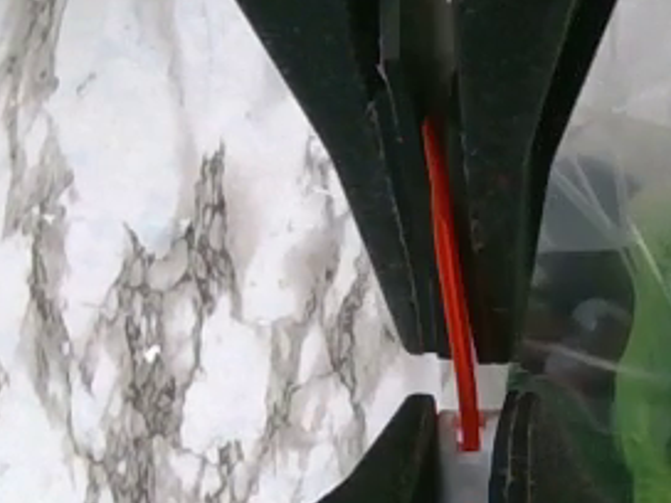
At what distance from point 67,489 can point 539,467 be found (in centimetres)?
40.2

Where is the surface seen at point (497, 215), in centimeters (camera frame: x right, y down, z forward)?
(2.0, -0.4, 12.7)

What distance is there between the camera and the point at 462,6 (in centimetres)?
10.7

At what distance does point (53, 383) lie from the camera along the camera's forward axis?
1.620 feet

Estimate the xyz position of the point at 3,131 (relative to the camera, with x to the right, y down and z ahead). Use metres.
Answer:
(-0.150, -0.055, 0.530)

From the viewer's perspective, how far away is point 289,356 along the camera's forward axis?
43.1cm

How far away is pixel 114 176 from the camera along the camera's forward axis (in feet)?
1.611

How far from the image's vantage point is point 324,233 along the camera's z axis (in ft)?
1.413

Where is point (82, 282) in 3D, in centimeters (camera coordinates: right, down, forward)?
(-10.7, 1.4, 49.3)

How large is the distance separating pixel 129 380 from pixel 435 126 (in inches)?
14.40

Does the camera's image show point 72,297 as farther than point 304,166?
Yes

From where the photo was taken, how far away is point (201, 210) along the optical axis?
0.463 meters

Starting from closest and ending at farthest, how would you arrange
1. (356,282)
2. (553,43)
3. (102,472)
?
(553,43) → (356,282) → (102,472)

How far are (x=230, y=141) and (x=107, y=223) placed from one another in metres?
0.070

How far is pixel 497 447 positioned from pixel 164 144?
366mm

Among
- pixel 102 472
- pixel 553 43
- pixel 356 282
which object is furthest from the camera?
pixel 102 472

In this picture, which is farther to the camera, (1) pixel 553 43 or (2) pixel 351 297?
(2) pixel 351 297

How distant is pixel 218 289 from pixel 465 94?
1.134ft

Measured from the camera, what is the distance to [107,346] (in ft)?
1.575

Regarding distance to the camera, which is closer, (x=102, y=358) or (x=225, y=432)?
(x=225, y=432)

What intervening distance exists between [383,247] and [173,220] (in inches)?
13.41

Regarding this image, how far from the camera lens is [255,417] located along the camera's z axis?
1.429ft

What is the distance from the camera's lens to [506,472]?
11.5cm
